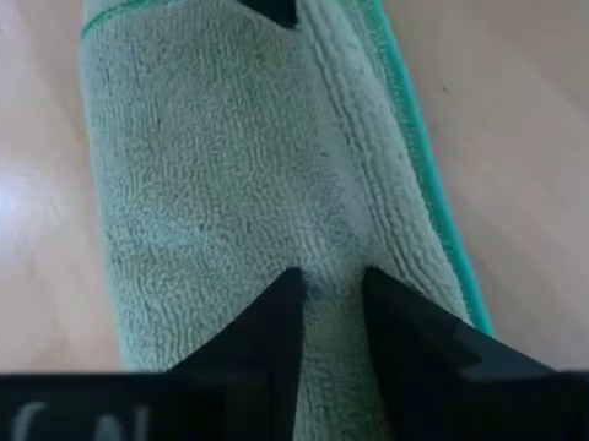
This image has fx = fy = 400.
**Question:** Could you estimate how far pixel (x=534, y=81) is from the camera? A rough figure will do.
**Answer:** roughly 4 inches

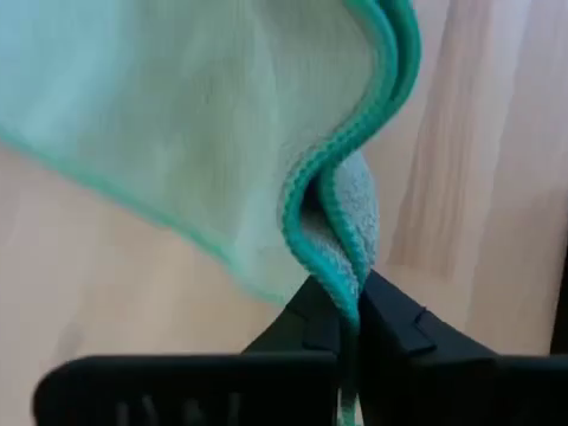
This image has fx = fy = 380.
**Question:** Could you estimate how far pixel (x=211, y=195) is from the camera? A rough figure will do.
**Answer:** roughly 8 inches

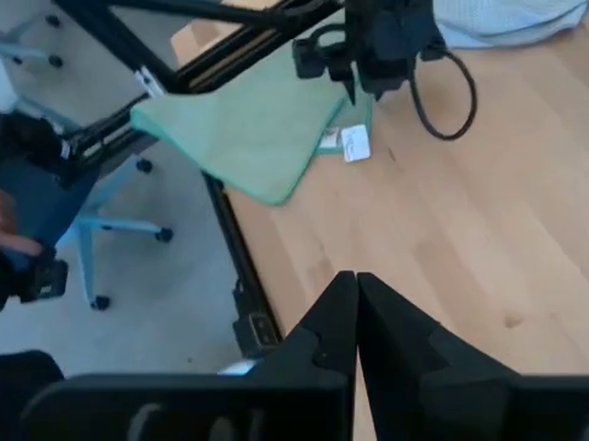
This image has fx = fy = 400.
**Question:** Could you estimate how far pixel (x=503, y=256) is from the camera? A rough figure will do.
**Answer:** roughly 17 inches

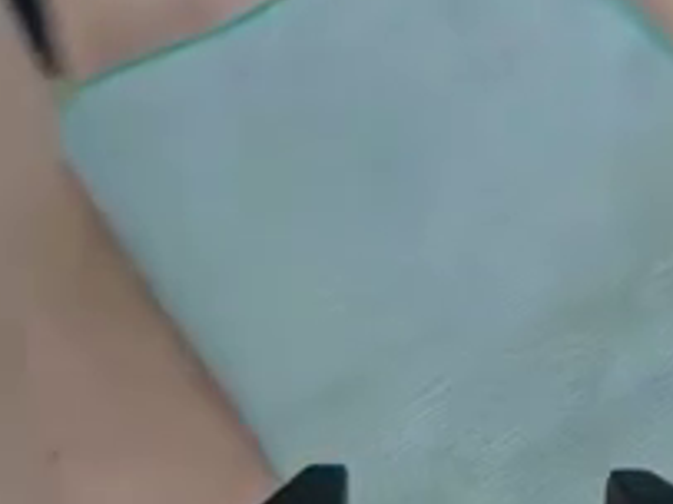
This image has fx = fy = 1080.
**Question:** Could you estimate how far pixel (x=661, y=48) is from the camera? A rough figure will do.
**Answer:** roughly 14 inches

